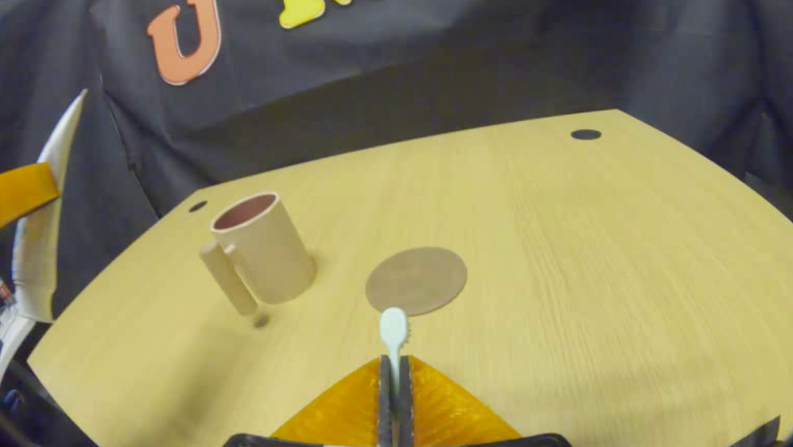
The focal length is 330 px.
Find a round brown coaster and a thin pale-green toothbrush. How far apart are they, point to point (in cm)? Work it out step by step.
Round brown coaster: pixel (415, 280), depth ≈ 28.4 cm
Thin pale-green toothbrush: pixel (393, 333), depth ≈ 14.1 cm
Difference across the image ≈ 1.6 cm
Depth difference = 28.4 - 14.1 = 14.3 cm
Total distance = √(difference across the image² + depth difference²) = √(1.6² + 14.3²) = 14.4 cm
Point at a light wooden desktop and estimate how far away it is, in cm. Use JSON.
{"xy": [615, 266], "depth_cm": 22.8}
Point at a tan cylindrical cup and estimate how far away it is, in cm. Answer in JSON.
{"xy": [262, 245], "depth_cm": 25.9}
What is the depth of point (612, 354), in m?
0.162
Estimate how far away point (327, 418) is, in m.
0.090
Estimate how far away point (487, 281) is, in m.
0.261
